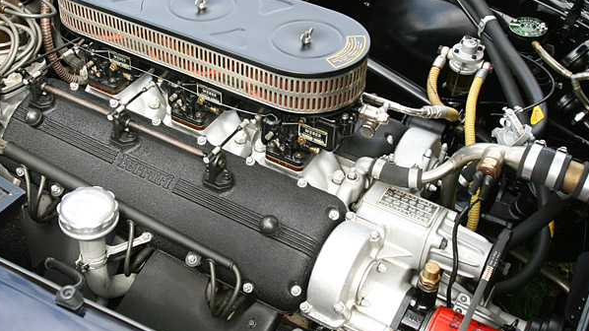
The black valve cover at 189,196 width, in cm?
16.3 cm
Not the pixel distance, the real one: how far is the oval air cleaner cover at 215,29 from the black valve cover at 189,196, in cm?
24.8 cm
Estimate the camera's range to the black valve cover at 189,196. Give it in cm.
117.5 cm
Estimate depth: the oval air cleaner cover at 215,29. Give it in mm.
1141 mm
